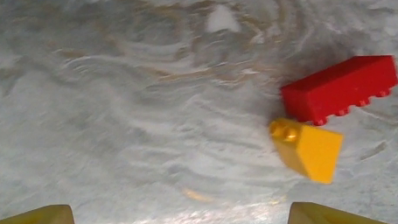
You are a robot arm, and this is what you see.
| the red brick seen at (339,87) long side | 7 centimetres. |
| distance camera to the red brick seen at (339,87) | 20 centimetres. |
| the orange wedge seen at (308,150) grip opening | 4 centimetres. |
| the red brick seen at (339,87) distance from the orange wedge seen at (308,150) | 4 centimetres. |
